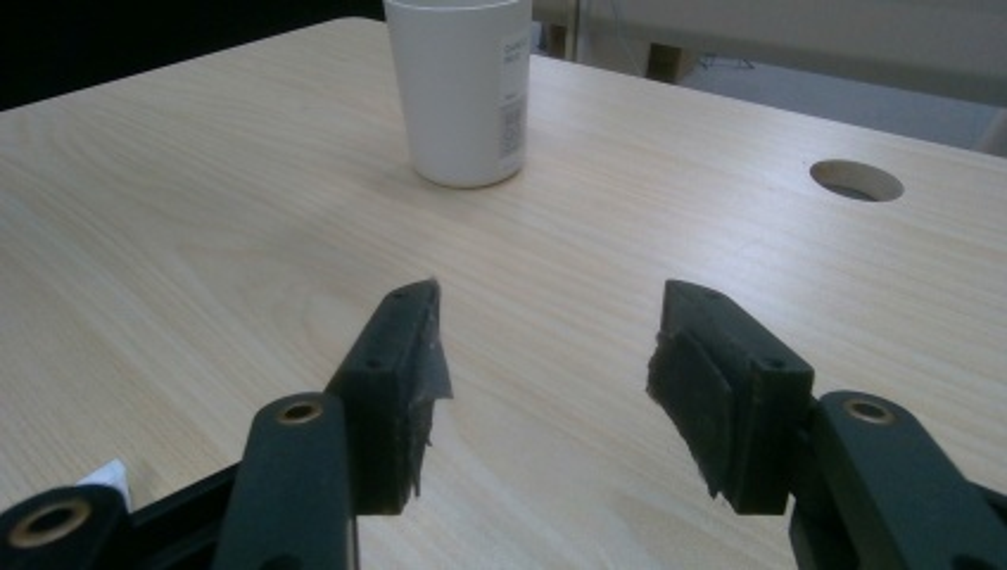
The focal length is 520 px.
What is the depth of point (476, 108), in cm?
26.4
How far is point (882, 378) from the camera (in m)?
0.191
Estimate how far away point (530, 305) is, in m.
0.225
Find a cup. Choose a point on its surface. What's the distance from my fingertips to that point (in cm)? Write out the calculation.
Where the fingertips would meet: at (543, 315), depth ≈ 11.2 cm
Cup: at (459, 39), depth ≈ 23.9 cm
Forward = object depth - fingertip depth = 23.9 - 11.2 = 12.7 cm
Right of the fingertips ≈ -2.9 cm
Down from the fingertips ≈ -12.1 cm
Distance = sqrt(forward^2 + right^2 + down^2) = sqrt(12.7^2 + (-2.9)^2 + (-12.1)^2) = 17.8 cm
